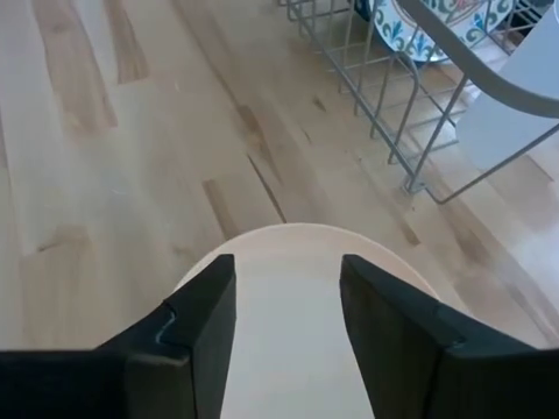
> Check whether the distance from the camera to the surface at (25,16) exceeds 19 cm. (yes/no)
Yes
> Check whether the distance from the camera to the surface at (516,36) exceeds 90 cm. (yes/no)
No
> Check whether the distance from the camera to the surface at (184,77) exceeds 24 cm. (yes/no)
Yes
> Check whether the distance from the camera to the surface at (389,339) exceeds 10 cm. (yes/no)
No
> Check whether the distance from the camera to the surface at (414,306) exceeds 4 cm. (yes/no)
Yes
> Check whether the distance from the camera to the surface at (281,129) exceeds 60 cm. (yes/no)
No
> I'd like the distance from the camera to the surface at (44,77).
Roughly 32.9 cm from the viewpoint.
